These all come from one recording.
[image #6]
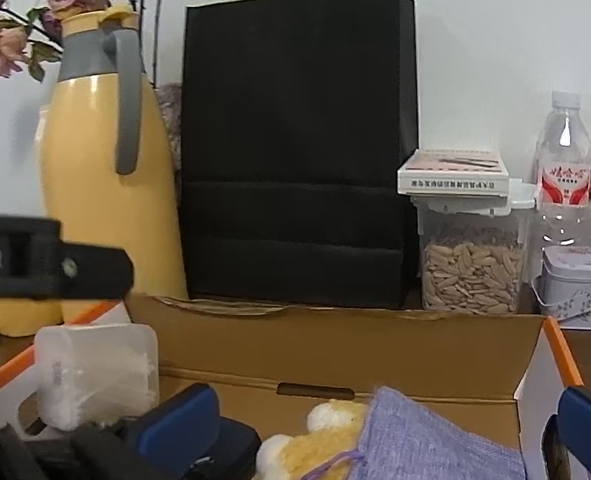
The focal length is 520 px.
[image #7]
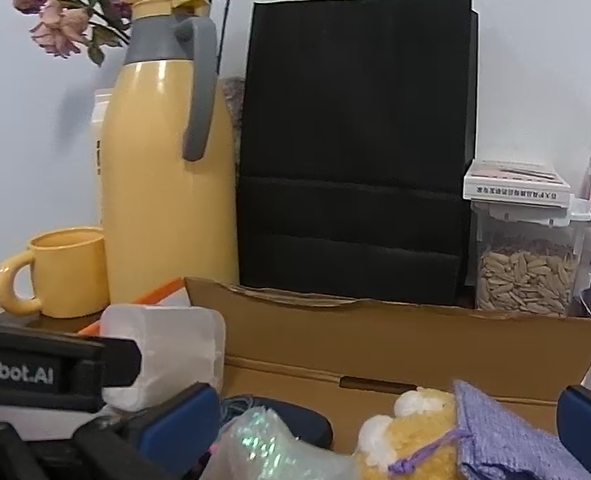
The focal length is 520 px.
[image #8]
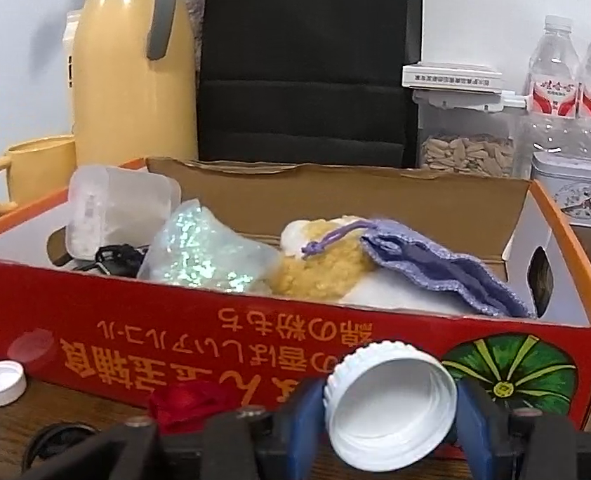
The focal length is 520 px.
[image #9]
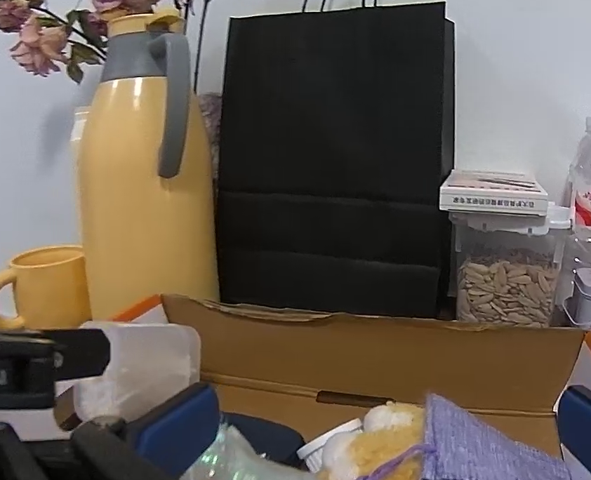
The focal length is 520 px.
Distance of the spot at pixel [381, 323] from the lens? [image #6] 35.0 cm
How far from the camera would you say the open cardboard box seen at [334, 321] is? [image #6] 36.0 cm
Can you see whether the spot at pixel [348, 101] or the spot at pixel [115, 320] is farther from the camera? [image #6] the spot at pixel [348, 101]
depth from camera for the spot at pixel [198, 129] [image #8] 63.4 cm
